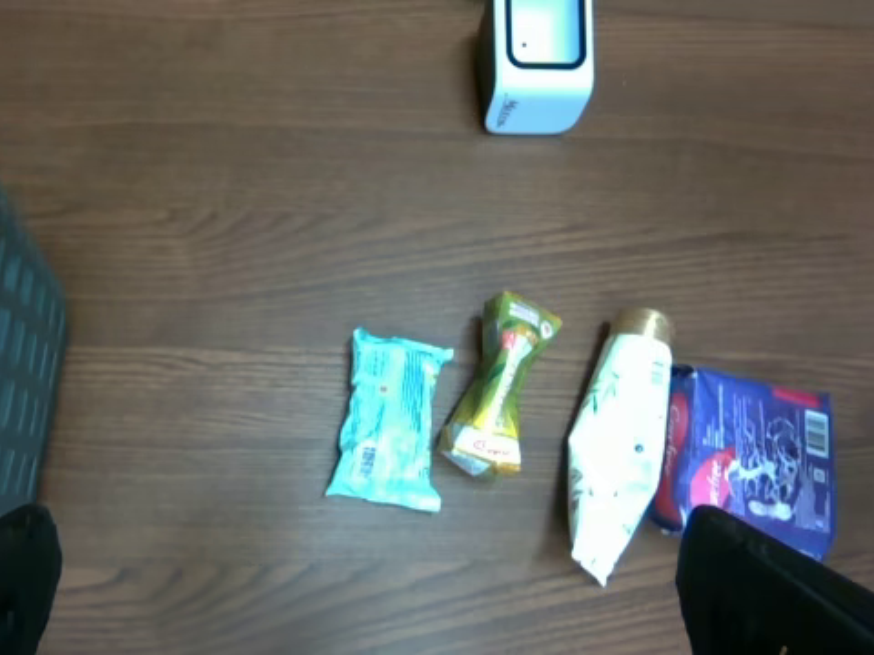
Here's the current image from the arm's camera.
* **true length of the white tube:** 21.3 cm.
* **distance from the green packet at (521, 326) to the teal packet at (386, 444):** 13.1 cm.
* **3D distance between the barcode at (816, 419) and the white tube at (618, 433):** 14.9 cm.
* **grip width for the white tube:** 6.7 cm.
